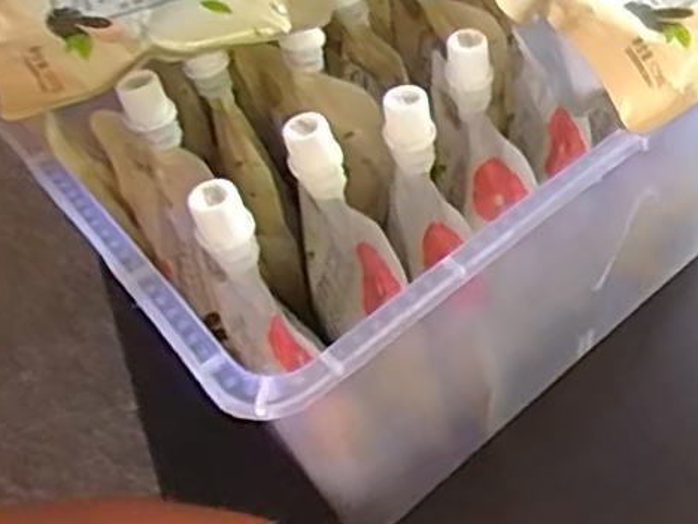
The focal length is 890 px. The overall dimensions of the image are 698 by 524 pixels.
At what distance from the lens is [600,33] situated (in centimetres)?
29.2

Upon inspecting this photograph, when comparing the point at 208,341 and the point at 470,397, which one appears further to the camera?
the point at 470,397

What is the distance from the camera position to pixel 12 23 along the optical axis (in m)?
0.333

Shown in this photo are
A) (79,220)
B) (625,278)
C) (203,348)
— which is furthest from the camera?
(625,278)

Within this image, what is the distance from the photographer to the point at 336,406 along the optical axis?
30.1 cm

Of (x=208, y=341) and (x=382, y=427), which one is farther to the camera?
(x=382, y=427)

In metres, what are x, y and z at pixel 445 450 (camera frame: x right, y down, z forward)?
(0.039, 0.074, 0.361)

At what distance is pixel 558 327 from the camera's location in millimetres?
371

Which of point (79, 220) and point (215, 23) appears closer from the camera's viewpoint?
point (79, 220)

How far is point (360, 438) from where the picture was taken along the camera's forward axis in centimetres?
31.6

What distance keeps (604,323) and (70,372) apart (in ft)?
4.123

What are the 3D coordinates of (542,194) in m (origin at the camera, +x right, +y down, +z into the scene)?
(0.061, -0.021, 0.274)

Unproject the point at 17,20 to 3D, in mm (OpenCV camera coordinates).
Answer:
(-118, -88, 334)

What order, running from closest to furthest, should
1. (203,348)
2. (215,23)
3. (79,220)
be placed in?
(203,348)
(79,220)
(215,23)

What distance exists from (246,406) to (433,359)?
9.5 centimetres

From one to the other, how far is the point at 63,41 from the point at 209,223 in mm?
100

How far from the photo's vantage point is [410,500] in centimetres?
36.2

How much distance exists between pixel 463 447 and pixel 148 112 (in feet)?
0.593

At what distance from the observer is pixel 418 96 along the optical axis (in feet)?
0.993

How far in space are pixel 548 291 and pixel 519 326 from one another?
0.018 meters

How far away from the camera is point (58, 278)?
1.652 metres

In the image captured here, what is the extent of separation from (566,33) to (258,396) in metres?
0.161

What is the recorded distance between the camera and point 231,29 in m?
0.336
